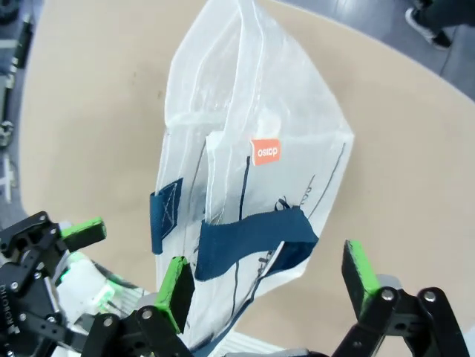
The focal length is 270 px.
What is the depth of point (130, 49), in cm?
37.9
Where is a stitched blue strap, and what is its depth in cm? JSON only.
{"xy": [165, 202], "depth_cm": 15.4}
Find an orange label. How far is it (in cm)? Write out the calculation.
Pixel: (266, 149)
Edges: (266, 139), (267, 163)
Span in the image = √((267 - 266)² + (163 - 139)²) = 24 px
Real span ≈ 1.7 cm
Distance = focal length × real span / span in the image = 270 × 1.7 / 24 = 19.1 cm
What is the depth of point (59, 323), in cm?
12.9
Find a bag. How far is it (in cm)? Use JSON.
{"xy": [228, 204], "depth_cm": 15.9}
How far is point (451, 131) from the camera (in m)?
0.31
